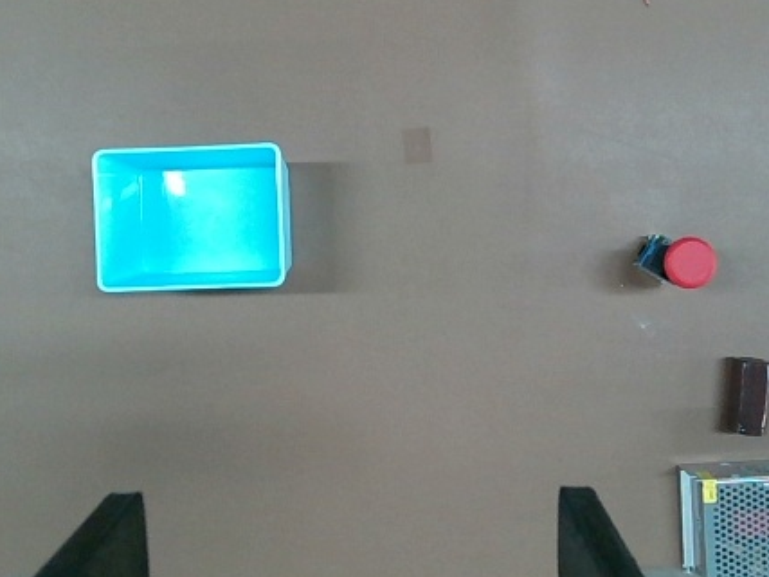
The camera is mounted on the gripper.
sideways and up-down end effector shift to the red button:
Right: 23 cm and up: 1 cm.
forward reach from fingertips to the red button:
37 cm.
